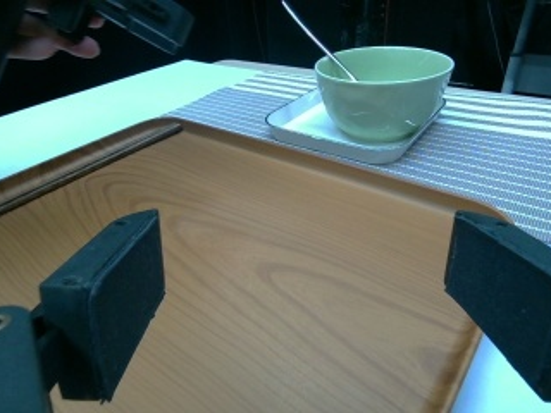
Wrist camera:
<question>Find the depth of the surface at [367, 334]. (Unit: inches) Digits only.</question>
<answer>7</answer>
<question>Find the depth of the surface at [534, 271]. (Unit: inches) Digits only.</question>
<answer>3</answer>
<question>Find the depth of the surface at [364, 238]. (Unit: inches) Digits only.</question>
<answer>9</answer>
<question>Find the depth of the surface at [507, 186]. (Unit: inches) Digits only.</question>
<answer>11</answer>
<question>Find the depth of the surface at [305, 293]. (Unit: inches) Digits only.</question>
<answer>8</answer>
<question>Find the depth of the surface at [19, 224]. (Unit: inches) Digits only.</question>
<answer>11</answer>
